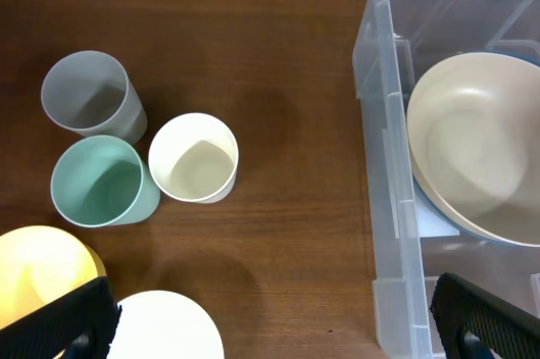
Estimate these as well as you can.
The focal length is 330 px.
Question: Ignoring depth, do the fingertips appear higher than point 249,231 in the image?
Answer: No.

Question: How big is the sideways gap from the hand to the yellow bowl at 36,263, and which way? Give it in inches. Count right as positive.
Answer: -9.6

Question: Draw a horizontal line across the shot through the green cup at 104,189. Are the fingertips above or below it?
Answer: Below.

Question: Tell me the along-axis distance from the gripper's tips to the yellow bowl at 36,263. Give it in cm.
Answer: 18.6

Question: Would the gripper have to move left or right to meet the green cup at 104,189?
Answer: left

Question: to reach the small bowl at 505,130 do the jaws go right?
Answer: Yes.

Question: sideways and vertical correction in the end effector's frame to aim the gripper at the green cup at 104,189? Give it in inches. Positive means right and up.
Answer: [-7.1, -3.5]

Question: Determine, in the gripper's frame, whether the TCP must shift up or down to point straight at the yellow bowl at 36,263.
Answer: down

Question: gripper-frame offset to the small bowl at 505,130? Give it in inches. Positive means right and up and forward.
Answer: [9.7, -1.6, 10.8]

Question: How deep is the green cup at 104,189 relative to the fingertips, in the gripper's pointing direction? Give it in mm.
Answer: 229

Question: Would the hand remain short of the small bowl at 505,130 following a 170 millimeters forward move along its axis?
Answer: Yes.

